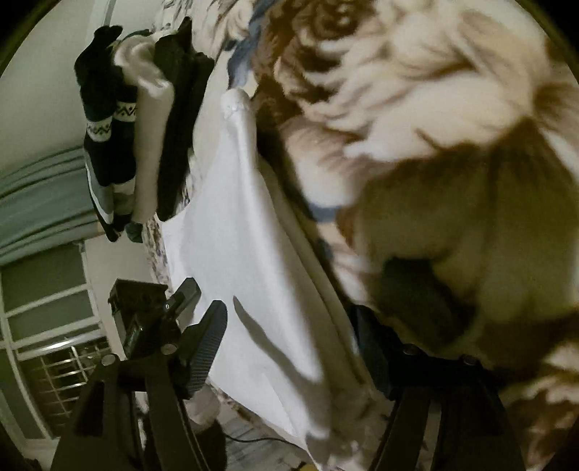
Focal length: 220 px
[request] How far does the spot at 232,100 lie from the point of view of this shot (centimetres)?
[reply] about 9.6 cm
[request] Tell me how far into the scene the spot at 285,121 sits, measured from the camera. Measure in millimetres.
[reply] about 108 mm
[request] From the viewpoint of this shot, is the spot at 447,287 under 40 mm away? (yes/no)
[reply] no
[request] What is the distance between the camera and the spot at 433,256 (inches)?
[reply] about 2.7 in
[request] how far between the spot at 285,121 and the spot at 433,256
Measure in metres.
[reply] about 0.097 m
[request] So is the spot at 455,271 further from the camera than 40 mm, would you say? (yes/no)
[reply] yes
